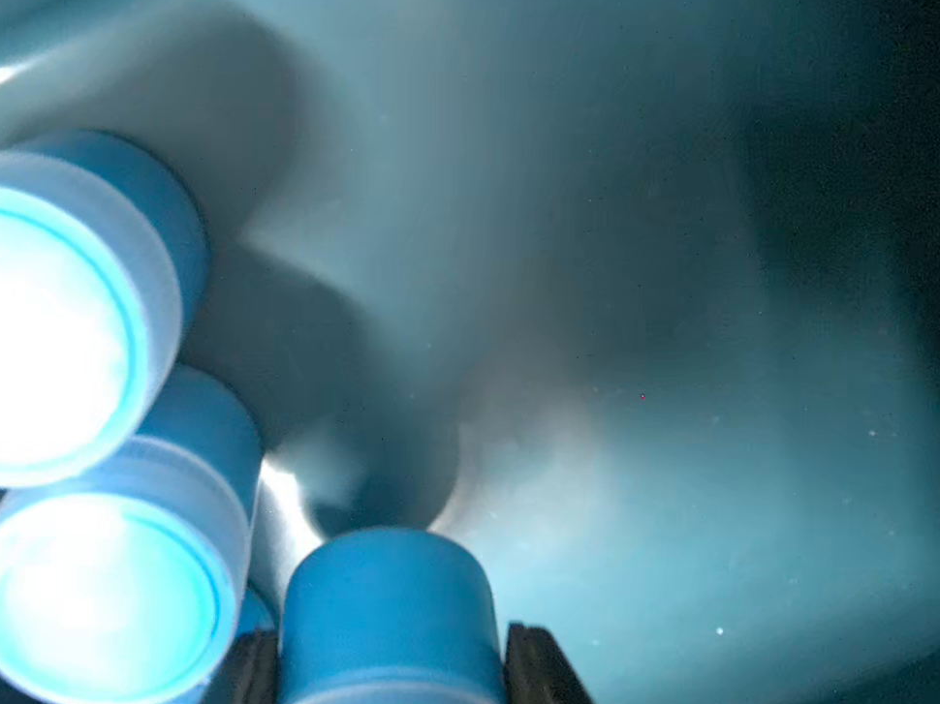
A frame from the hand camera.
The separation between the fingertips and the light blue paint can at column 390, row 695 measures 2.1 cm.
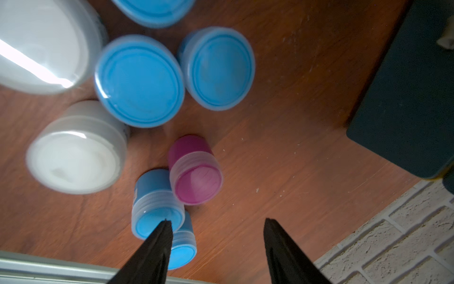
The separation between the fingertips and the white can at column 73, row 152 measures 8.3 cm.
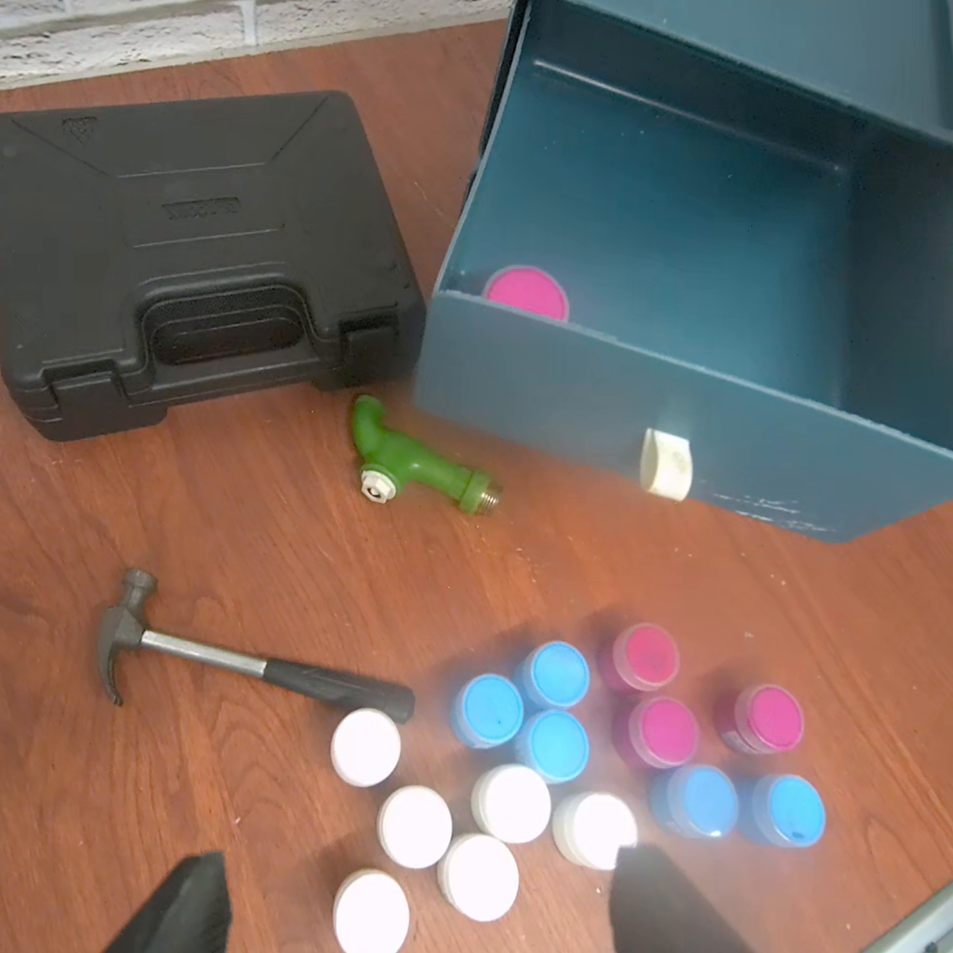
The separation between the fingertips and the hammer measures 27.4 cm.
